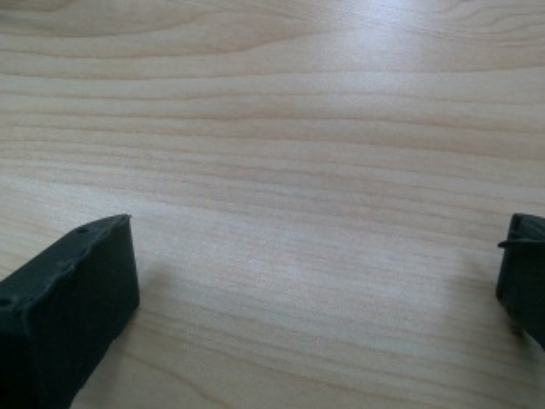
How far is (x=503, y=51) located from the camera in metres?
0.133

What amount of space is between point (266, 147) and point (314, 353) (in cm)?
6.2

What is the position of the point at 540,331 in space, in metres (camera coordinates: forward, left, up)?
(0.070, -0.053, -0.025)

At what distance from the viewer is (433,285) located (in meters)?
0.096

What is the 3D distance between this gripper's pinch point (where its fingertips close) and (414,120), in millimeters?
49

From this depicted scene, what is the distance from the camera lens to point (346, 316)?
0.093 m

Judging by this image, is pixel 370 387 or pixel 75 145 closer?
pixel 370 387

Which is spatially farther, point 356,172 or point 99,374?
point 356,172

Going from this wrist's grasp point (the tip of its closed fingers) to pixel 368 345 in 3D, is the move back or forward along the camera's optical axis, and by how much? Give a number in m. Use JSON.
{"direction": "back", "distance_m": 0.022}

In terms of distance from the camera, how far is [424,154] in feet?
0.375

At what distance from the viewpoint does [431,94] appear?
12.5cm

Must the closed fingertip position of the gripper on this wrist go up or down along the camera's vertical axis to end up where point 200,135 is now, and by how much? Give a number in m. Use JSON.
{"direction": "up", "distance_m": 0.029}

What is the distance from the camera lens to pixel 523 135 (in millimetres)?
116

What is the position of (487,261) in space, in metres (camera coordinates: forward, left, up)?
(0.098, -0.058, -0.015)

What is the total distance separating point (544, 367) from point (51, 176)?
0.144 m

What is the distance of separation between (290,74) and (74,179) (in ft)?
0.260

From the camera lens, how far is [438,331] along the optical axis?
0.090 m

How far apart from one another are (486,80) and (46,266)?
0.463 feet

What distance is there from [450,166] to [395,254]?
0.116 feet

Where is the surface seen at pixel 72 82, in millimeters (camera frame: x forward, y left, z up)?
(133, 71, 43)

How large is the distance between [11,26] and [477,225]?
18.4 centimetres

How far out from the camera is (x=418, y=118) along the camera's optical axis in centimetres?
12.1

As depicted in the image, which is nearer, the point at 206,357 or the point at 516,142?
the point at 206,357

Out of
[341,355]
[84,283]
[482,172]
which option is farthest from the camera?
[482,172]

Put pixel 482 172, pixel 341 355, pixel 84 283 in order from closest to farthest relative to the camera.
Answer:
pixel 84 283 → pixel 341 355 → pixel 482 172

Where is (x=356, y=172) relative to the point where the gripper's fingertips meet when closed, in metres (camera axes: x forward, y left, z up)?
(0.000, -0.013, 0.016)

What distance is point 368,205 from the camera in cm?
10.7
